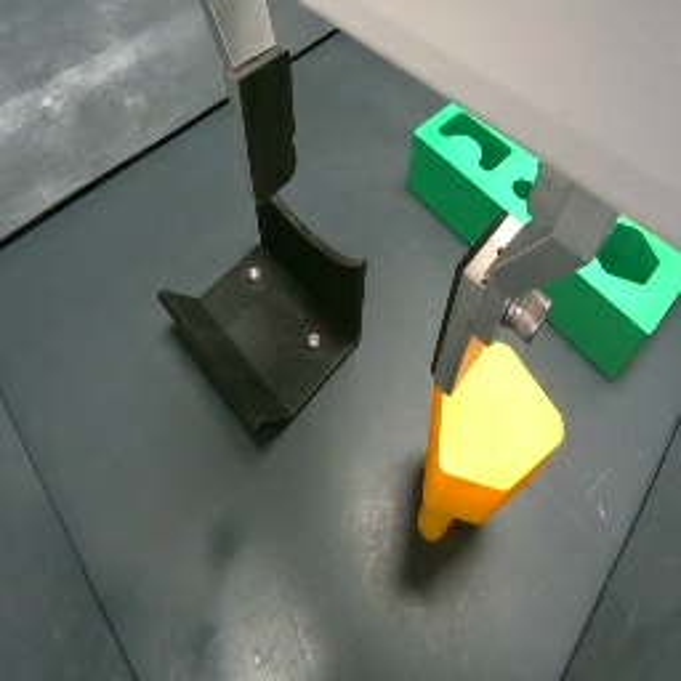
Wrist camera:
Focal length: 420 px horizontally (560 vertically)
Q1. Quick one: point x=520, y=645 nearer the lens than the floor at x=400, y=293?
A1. Yes.

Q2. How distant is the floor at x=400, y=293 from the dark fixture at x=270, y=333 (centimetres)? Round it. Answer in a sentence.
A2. From the dark fixture at x=270, y=333 to the floor at x=400, y=293 it is 12 centimetres.

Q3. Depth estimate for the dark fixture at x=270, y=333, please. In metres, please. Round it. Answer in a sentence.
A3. The dark fixture at x=270, y=333 is at a depth of 0.34 metres.

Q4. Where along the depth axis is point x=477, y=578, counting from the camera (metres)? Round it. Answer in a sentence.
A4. In this image, the depth of point x=477, y=578 is roughly 0.27 metres.

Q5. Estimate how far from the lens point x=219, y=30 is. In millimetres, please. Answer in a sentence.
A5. The camera sees point x=219, y=30 at a depth of 140 millimetres.

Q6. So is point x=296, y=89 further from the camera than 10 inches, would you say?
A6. Yes.

